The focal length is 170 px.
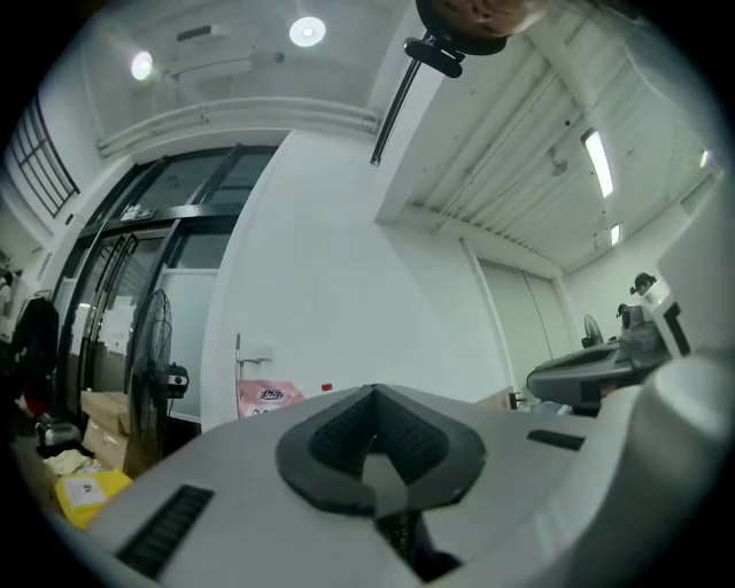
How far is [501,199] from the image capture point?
151.1 cm

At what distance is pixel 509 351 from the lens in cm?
161.0

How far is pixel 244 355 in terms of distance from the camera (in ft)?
2.63

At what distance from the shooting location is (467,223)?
1887 mm

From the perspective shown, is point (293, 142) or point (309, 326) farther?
point (293, 142)

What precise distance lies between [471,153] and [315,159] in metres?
1.70

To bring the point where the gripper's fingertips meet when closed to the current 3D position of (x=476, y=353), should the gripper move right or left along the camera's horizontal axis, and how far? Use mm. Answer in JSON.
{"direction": "right", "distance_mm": 876}

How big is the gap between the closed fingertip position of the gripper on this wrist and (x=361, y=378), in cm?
94.8

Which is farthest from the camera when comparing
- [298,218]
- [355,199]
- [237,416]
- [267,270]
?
[355,199]

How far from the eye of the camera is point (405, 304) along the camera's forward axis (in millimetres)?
1243

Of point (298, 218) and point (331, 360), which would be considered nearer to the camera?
point (331, 360)

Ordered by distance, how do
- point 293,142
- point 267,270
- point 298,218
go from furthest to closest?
1. point 293,142
2. point 298,218
3. point 267,270

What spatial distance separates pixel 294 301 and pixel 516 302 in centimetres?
273.0

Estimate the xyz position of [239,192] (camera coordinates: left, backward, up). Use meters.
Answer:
(1.665, -1.715, 1.332)

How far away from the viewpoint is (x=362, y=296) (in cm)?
116.3

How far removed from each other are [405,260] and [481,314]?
0.89m

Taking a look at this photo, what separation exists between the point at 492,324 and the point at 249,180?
3.42m

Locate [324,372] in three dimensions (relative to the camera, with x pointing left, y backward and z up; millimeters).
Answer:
(252, -909, -432)

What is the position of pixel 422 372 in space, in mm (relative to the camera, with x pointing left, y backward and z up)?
(-350, -1070, -512)

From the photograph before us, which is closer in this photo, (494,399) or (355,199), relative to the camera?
(494,399)

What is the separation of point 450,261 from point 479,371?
41.44 inches

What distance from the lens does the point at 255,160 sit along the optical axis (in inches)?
81.55

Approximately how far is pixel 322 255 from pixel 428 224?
3.743ft

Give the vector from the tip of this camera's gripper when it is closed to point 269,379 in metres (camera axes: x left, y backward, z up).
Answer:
(0.545, -0.693, -0.397)

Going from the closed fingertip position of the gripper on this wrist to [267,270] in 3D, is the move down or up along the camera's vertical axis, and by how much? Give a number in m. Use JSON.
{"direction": "up", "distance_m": 0.221}

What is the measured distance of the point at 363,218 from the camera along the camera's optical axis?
4.840 feet

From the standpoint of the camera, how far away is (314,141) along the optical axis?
192.8 cm
